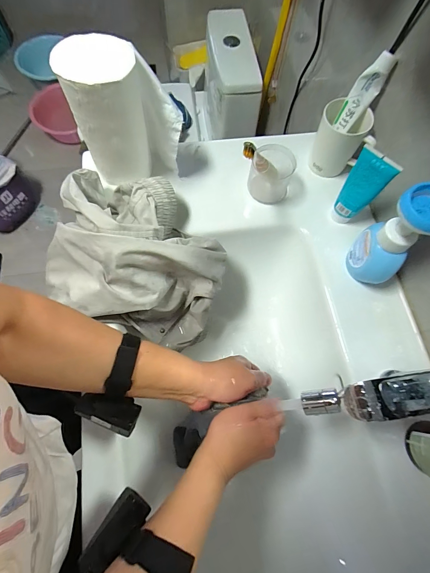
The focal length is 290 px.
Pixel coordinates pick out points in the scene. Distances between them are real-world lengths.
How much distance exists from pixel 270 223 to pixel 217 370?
29.3 centimetres

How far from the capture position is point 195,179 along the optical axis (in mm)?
559

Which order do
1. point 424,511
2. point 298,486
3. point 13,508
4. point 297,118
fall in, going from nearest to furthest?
point 13,508, point 424,511, point 298,486, point 297,118

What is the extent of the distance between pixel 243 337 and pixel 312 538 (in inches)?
12.33

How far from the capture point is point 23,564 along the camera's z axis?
17.4 centimetres

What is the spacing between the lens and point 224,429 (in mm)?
344

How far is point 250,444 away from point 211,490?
6.3 cm

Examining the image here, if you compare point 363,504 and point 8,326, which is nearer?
point 8,326

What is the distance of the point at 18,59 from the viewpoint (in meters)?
1.63

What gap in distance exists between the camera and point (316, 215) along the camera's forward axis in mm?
546

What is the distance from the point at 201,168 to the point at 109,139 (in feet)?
0.60

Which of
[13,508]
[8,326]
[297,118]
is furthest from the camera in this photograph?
[297,118]

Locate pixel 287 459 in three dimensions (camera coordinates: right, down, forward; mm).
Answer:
(124, 297, 503)

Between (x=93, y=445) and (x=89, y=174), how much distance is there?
15.71 inches

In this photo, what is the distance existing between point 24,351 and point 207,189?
40.4 cm

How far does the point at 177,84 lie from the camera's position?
125.1 cm

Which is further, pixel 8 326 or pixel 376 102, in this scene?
pixel 376 102

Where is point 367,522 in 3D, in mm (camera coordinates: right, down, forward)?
(216, 336, 418)

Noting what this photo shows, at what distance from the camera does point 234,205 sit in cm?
54.3

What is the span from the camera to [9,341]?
0.885ft

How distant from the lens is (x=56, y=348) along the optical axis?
28.6 cm

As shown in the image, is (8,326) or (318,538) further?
(318,538)

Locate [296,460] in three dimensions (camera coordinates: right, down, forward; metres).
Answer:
(0.138, 0.295, 0.499)
